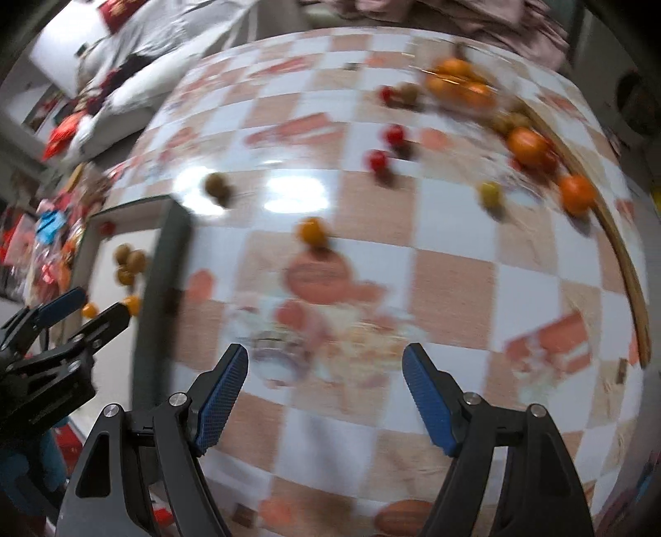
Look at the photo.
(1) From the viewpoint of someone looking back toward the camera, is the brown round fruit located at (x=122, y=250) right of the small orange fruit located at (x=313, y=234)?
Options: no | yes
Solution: yes
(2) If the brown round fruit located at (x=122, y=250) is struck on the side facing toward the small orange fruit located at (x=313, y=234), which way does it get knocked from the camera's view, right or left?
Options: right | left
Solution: left
